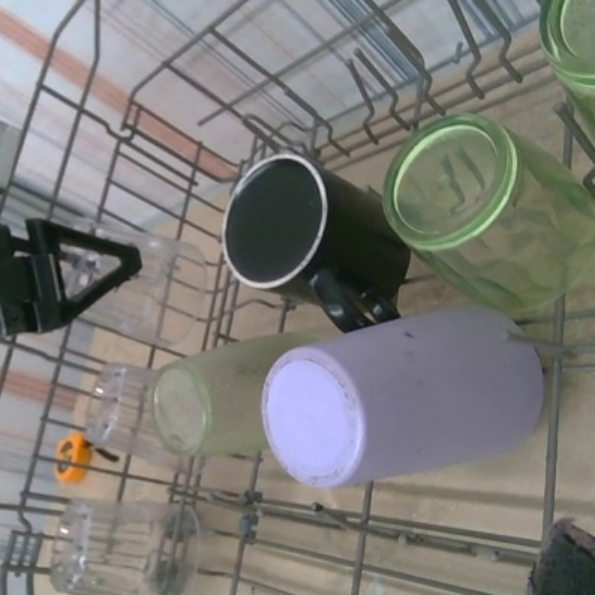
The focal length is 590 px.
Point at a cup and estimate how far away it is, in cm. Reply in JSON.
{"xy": [423, 393], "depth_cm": 24.5}
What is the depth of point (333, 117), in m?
0.562
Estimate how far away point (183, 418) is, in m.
0.349
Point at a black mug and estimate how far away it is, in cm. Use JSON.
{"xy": [306, 237], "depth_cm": 32.6}
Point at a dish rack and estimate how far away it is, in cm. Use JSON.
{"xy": [177, 153], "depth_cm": 64.4}
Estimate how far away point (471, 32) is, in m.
0.467
